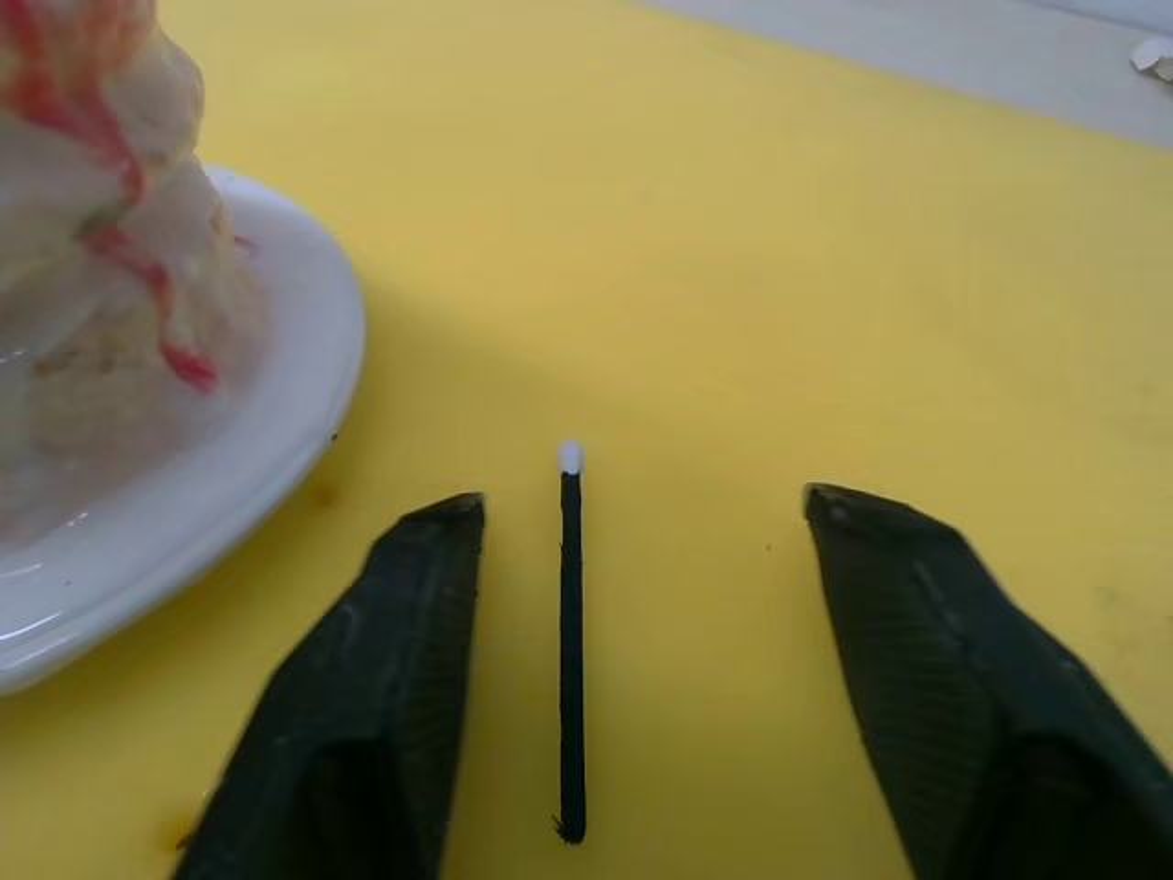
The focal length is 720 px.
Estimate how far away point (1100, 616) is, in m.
0.10
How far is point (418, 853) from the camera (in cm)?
6.6
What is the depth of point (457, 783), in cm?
8.2
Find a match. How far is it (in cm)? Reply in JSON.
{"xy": [570, 642], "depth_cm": 9.4}
